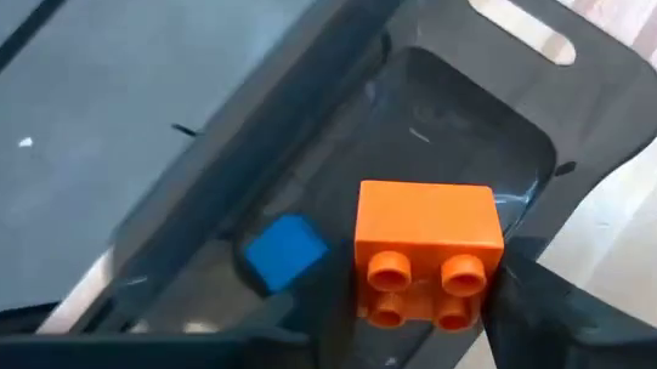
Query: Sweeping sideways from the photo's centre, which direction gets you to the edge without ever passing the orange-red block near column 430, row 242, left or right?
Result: left
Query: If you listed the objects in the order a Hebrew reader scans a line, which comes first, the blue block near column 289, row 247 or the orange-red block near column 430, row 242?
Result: the orange-red block
